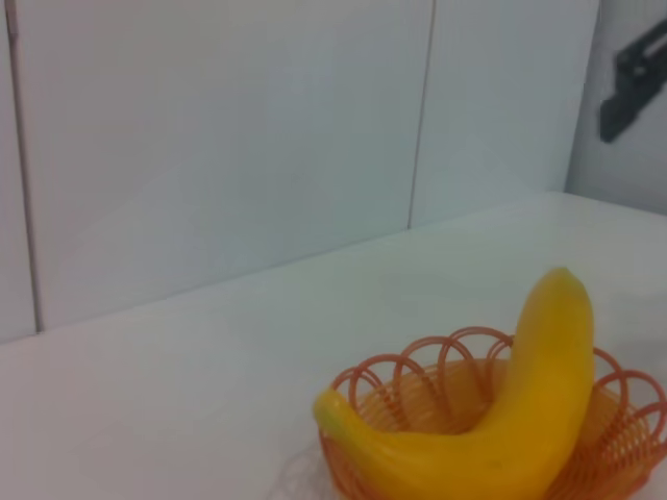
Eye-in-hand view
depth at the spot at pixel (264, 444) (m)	0.32
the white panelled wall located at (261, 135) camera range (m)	0.49
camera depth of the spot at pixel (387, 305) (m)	0.49
